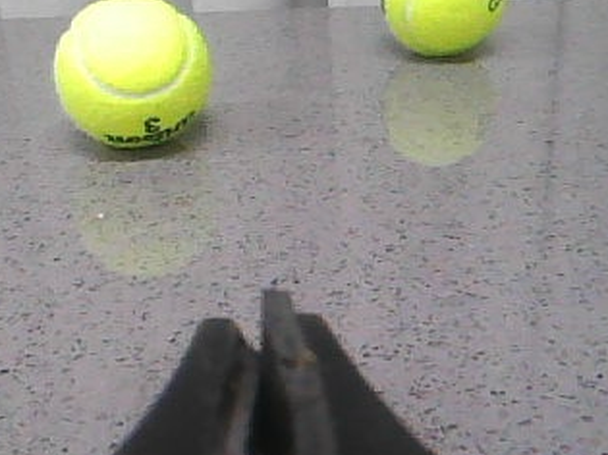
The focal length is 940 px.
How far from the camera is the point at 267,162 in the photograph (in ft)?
1.32

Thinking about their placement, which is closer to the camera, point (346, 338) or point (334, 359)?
point (334, 359)

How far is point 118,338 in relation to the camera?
28.4 cm

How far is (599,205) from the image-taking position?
1.160ft

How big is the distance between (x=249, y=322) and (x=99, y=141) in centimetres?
17.4

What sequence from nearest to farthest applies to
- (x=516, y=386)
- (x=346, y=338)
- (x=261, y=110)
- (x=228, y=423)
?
(x=228, y=423), (x=516, y=386), (x=346, y=338), (x=261, y=110)

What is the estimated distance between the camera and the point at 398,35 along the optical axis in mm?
528

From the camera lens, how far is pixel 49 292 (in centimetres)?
31.0

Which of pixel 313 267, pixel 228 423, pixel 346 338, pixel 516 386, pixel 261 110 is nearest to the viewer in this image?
pixel 228 423

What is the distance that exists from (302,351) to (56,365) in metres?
0.18

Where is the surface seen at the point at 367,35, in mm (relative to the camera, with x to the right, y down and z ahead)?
(39, -118, 578)

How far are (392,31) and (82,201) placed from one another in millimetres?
231

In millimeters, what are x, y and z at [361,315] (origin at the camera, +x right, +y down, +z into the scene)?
(17, 27, 291)

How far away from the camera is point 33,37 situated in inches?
23.89

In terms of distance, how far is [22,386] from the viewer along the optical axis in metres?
0.26

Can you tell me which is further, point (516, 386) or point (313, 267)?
point (313, 267)

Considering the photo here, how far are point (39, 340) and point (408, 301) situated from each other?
0.11 metres

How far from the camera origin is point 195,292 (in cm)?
30.8

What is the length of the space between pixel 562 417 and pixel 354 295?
79 mm

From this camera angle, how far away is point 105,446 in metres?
0.24

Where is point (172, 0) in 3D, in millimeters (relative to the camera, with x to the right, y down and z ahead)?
(-94, -162, 664)

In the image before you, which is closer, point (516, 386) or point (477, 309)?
point (516, 386)

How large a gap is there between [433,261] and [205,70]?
0.499ft
